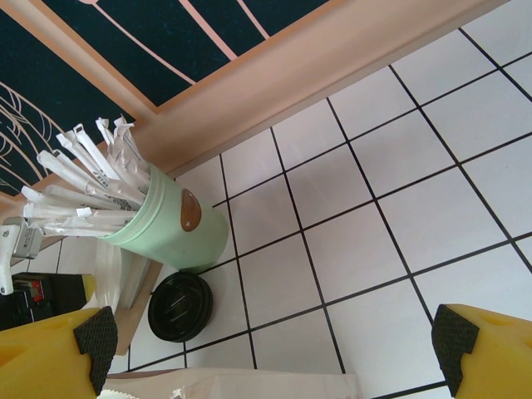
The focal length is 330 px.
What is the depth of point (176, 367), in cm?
42.7
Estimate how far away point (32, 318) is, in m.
0.319
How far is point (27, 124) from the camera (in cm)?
49.5
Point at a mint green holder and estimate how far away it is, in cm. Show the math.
Position in the image: (166, 224)
Edge pixels: (152, 259), (194, 196)
Size in the image = √((194 - 152)² + (259 - 196)²) = 76 px
Real size ≈ 9.5 cm
Depth = focal length · real size / size in the image = 330 · 9.5 / 76 = 41.2 cm
